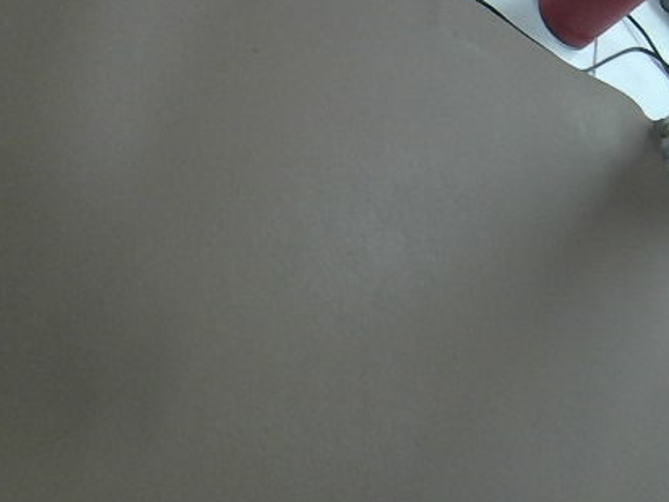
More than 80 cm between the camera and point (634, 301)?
nope
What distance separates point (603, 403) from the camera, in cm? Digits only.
35.3
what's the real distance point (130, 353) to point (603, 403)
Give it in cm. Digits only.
22.2
